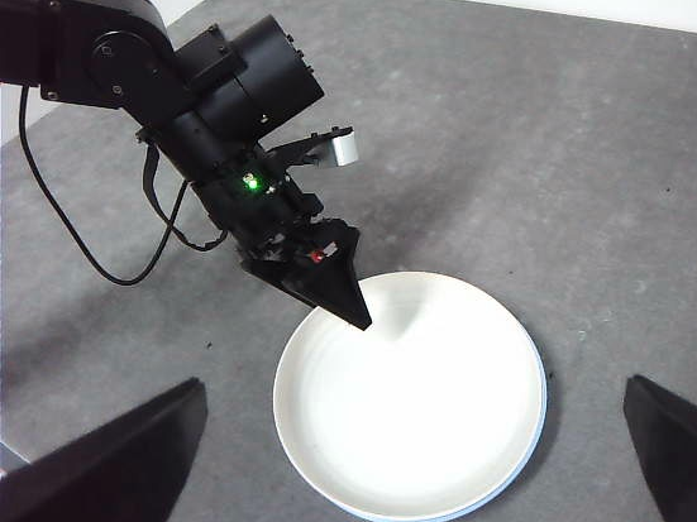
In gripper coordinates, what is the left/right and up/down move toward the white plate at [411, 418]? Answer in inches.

left: 0.1in, then down: 8.0in

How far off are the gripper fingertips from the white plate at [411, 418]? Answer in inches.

13.0in

